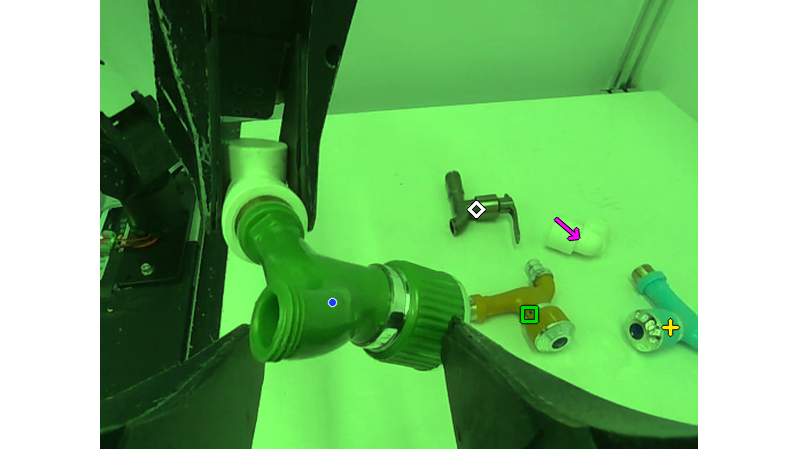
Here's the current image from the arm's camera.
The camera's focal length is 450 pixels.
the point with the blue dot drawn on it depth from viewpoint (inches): 4.7
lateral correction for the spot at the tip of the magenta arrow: right
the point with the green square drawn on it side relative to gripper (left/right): right
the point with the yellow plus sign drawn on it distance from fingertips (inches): 14.5
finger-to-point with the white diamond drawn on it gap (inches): 16.2
